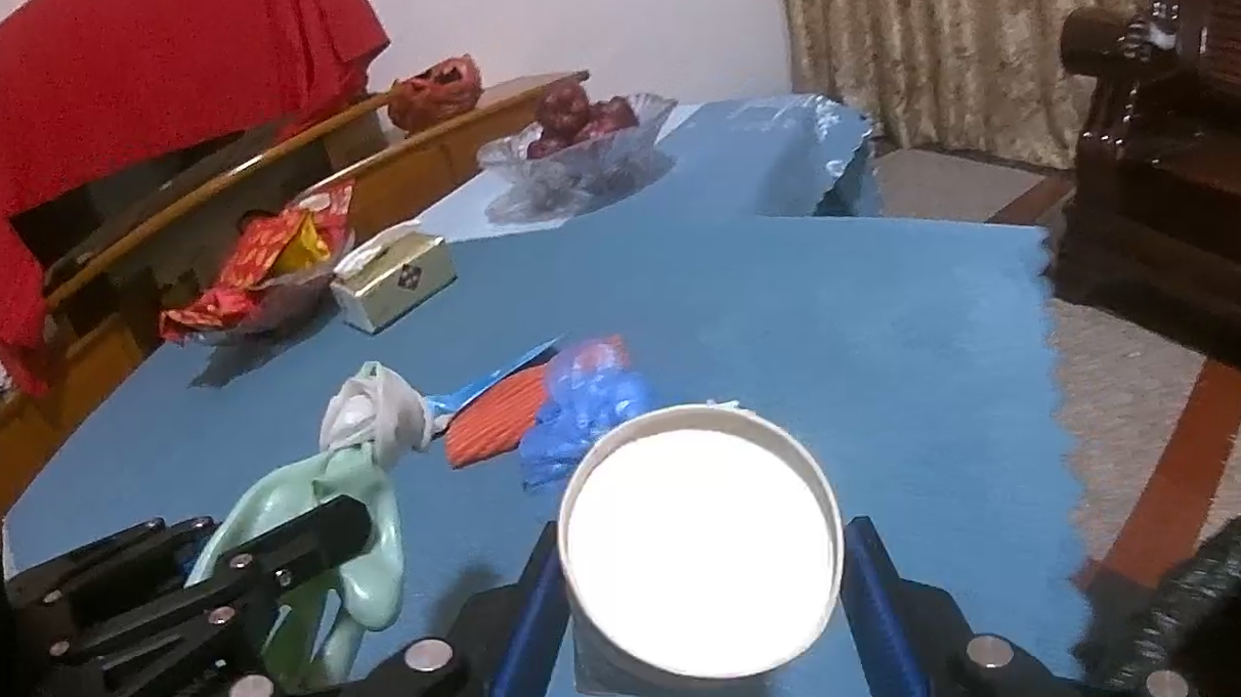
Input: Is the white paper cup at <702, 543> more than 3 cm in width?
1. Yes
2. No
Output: 1
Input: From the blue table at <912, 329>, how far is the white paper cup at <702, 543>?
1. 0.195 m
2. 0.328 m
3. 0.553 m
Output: 2
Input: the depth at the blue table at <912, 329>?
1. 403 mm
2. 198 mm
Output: 1
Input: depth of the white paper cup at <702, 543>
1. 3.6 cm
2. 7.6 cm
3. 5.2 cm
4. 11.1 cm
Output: 4
